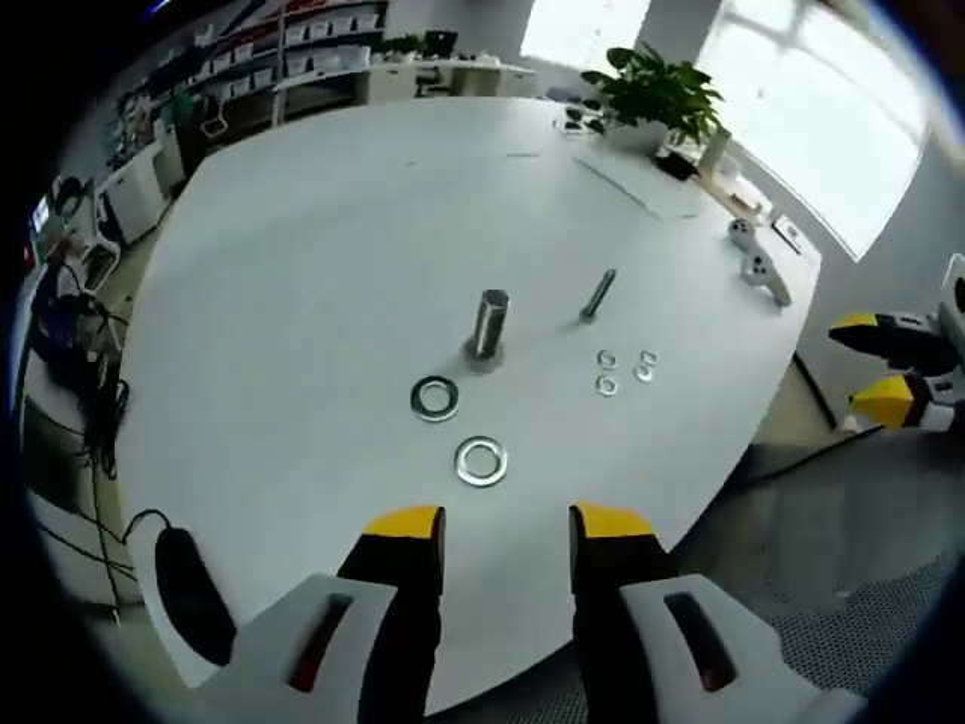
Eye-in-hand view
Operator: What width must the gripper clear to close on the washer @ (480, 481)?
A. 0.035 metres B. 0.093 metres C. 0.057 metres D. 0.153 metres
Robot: A
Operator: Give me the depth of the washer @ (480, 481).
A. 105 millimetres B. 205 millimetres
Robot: B
